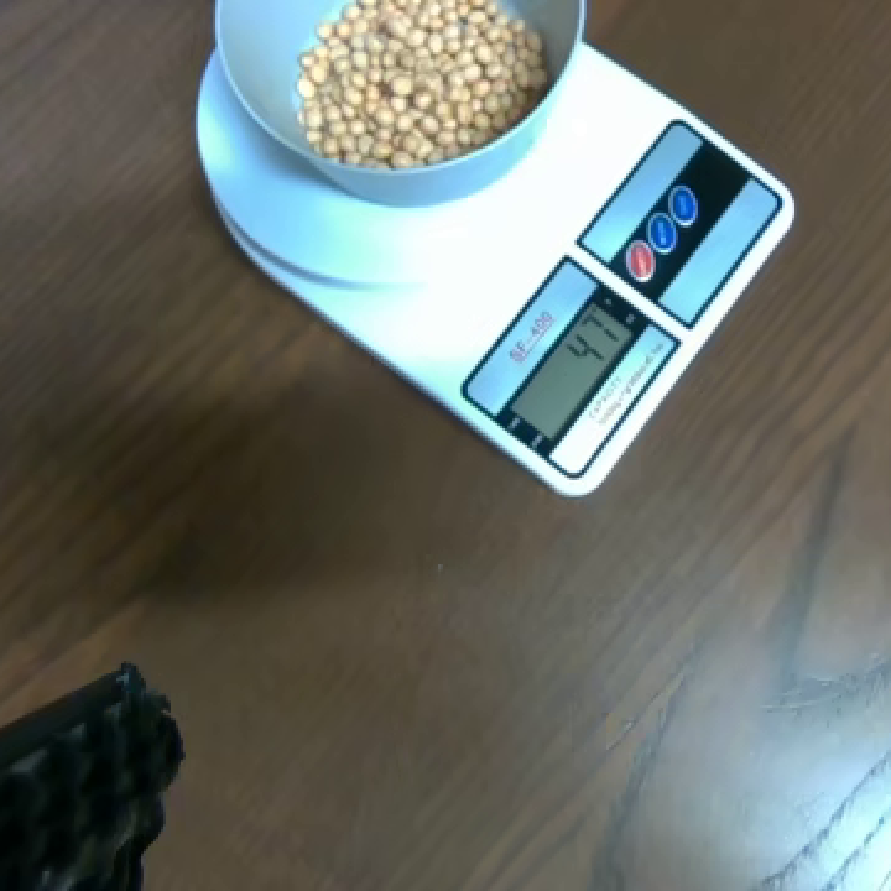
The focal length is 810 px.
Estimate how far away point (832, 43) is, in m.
0.35
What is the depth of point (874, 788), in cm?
29.0
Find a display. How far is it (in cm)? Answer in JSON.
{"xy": [592, 342], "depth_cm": 30.4}
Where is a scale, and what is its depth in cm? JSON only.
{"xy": [538, 295], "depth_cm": 30.4}
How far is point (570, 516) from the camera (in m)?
0.31
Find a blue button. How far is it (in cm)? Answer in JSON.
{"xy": [681, 199], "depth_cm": 31.5}
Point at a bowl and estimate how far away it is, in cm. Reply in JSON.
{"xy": [268, 45], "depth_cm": 27.5}
